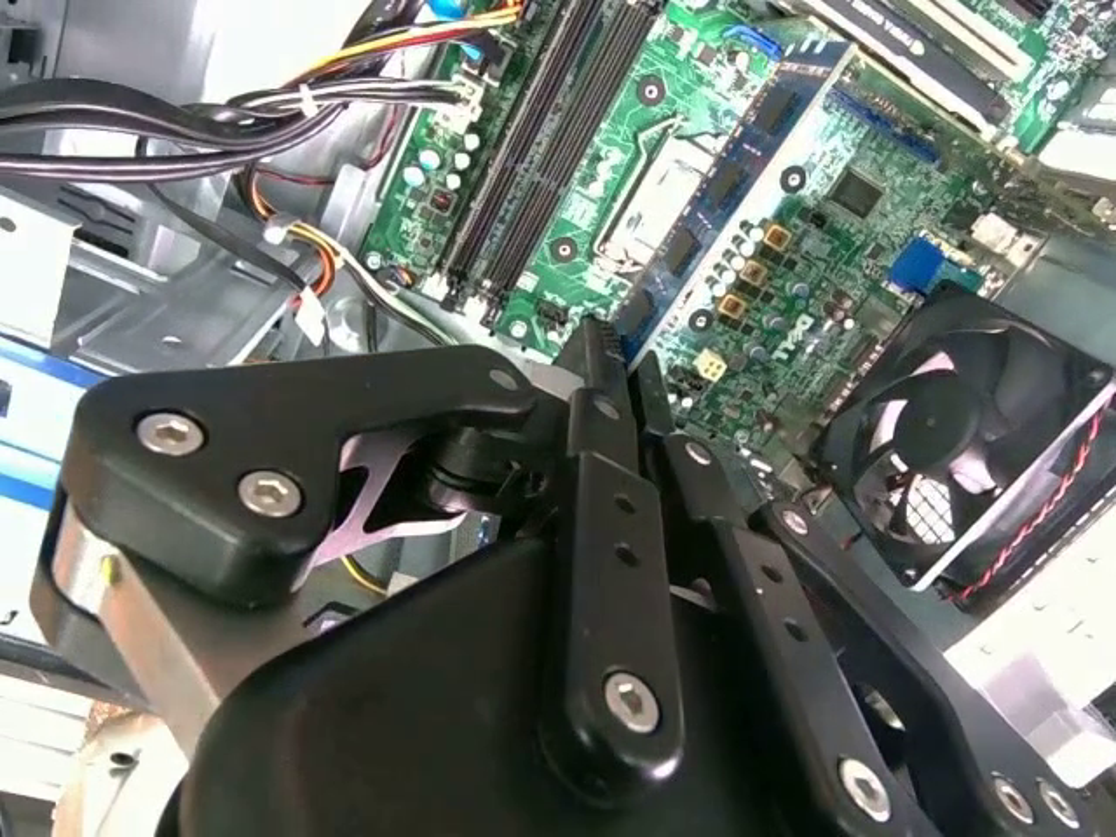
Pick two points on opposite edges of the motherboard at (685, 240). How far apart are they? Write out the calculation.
Real span ≈ 28.6 cm
Edges: (367, 240), (1034, 240)
Apparent span = 1034 − 367 = 667 px
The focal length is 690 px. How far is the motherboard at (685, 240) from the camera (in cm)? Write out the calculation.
Distance from the camera = focal length × real span ÷ apparent span = 690 × 28.6 ÷ 667 = 29.6 cm
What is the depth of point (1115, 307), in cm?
23.8
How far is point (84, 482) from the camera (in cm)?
7.1
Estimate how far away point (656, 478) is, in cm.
12.5
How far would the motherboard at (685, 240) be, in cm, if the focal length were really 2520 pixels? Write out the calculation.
Distance from the camera = focal length × real span ÷ apparent span = 2520 × 28.6 ÷ 667 = 108.1 cm
